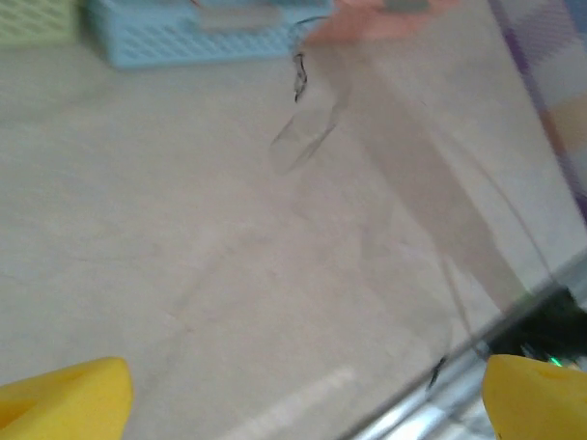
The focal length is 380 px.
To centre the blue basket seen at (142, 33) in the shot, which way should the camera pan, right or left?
left
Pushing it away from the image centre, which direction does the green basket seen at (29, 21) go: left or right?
left
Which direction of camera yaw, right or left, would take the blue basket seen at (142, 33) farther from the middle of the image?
right
